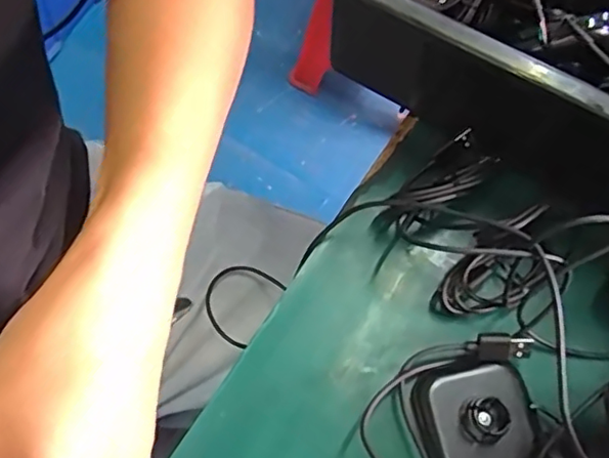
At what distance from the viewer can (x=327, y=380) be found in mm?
332

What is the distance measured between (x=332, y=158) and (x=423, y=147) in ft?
2.952

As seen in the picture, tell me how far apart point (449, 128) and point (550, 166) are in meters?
0.063

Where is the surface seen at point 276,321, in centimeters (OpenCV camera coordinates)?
(-1.5, 5.1, 34.2)

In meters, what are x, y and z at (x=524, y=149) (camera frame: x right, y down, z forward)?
(0.129, -0.047, 0.362)

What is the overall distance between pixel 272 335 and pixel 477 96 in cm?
17.8

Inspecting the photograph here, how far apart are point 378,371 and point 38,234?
23.6 cm

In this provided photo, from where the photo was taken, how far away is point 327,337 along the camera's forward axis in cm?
34.0

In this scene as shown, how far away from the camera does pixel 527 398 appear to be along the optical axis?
1.065 ft

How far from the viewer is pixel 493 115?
14.02 inches

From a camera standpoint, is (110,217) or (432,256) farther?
(432,256)

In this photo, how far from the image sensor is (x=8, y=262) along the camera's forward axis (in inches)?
15.03

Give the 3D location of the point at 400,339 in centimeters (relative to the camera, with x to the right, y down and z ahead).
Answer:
(5.2, 6.0, 33.9)

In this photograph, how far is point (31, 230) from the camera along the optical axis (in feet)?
1.291

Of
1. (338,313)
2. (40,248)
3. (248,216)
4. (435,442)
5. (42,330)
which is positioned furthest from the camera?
(248,216)

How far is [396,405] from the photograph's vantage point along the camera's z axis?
32.4 cm

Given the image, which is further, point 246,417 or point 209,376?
point 209,376

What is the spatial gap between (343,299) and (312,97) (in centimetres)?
100.9

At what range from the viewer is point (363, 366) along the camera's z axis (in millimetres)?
334

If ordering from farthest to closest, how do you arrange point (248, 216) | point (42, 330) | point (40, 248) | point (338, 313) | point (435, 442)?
point (248, 216) → point (40, 248) → point (338, 313) → point (435, 442) → point (42, 330)

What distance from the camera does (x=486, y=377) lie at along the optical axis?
327 millimetres

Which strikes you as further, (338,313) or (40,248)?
(40,248)
